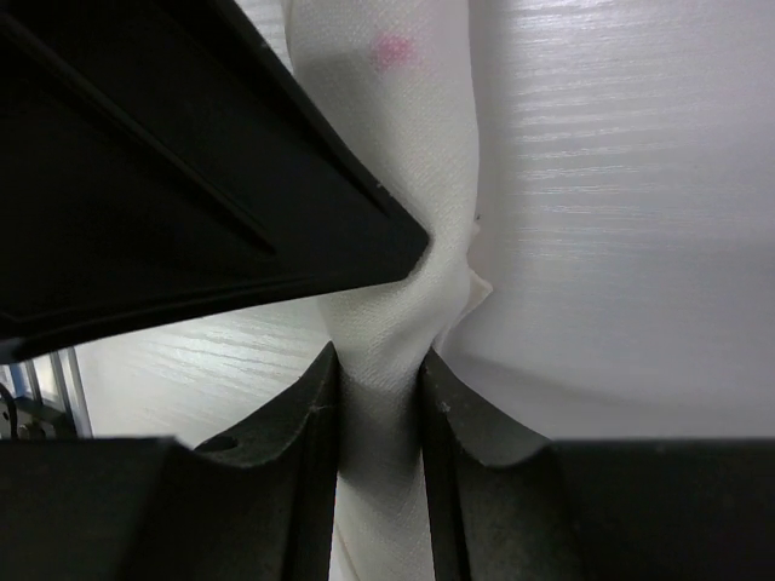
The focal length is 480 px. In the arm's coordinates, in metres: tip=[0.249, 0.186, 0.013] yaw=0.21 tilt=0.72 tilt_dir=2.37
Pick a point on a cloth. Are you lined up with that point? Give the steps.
Cloth: pixel (383, 65)
Going straight down, the gripper lands at: (391, 347)
Error right in the image ~ 0.010 m
Error up in the image ~ 0.081 m
Image right, in the arm's axes = (cos(yaw), sin(yaw)) = (cos(0.21), sin(0.21)) = (0.978, 0.208)
Image up, in the arm's axes = (-sin(yaw), cos(yaw)) = (-0.208, 0.978)
Move = error right * image right + error up * image up = 0.010 * (0.978, 0.208) + 0.081 * (-0.208, 0.978) = (-0.007, 0.081) m
Target = tip + move = (0.249, 0.186) + (-0.007, 0.081) = (0.242, 0.267) m
Length of the move = sqrt((-0.007)**2 + 0.081**2) = 0.081 m
Lined up (within 0.02 m)? 0.081 >= 0.02, so no
